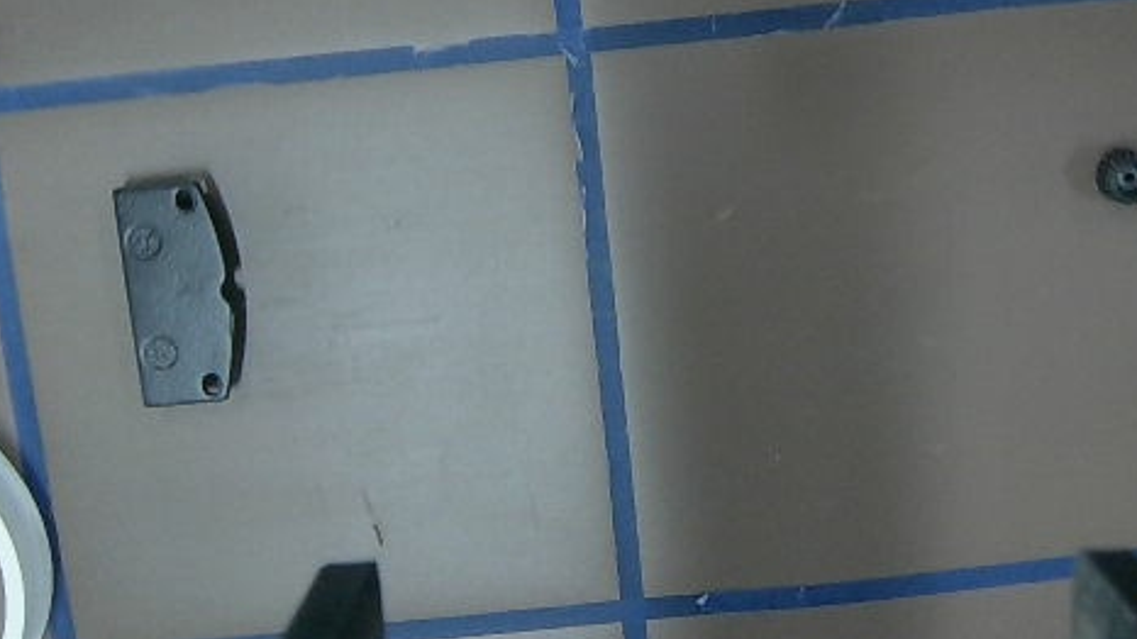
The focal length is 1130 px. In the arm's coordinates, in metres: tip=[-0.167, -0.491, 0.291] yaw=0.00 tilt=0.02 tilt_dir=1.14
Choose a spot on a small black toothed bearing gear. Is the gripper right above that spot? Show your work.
Small black toothed bearing gear: pixel (1126, 171)
Spot straight below the gripper: (661, 247)
Offset right in the image ≈ 0.183 m
Offset up in the image ≈ 0.027 m
Image right, in the arm's axes = (cos(yaw), sin(yaw)) = (cos(0.00), sin(0.00)) = (1.000, 0.000)
Image up, in the arm's axes = (-sin(yaw), cos(yaw)) = (0.000, 1.000)
Move = offset right · image right + offset up · image up = 0.183 · (1.000, 0.000) + 0.027 · (0.000, 1.000) = (0.183, 0.027) m
New position = tip + move = (-0.167, -0.491) + (0.183, 0.027) = (0.016, -0.464) m
Distance to move = √(0.183² + 0.027²) = 0.185 m
Lined up (within 0.02 m)? 0.185 ≥ 0.02, so no
